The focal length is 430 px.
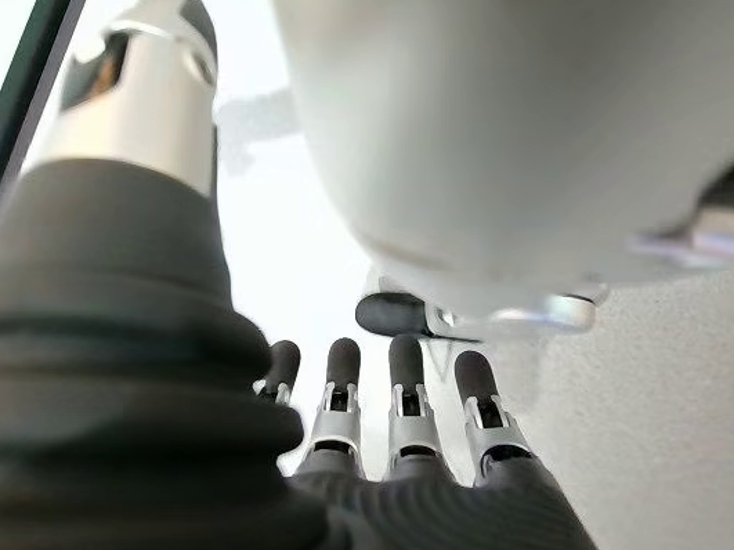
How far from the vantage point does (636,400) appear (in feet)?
1.999

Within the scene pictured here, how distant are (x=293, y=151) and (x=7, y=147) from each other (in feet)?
1.335

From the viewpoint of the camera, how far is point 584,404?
62.6cm

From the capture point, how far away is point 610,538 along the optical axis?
586 mm

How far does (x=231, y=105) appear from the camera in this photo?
0.693m

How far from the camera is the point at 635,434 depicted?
1.974ft

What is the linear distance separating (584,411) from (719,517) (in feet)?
0.610

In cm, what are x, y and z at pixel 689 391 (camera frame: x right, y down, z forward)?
(42.2, 15.3, 59.3)

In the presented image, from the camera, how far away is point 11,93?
0.612 metres

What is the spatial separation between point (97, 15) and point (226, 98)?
0.249m

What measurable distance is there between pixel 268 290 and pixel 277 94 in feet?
1.050

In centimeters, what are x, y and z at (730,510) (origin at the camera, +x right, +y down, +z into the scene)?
(45.2, 29.4, 56.7)

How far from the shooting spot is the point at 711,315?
599mm

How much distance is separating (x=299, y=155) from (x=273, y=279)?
0.204m

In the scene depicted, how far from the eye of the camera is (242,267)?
25.61 inches

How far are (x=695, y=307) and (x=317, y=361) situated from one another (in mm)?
522

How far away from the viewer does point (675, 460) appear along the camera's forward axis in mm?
586

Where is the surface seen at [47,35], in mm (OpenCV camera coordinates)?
(-471, -354, 640)
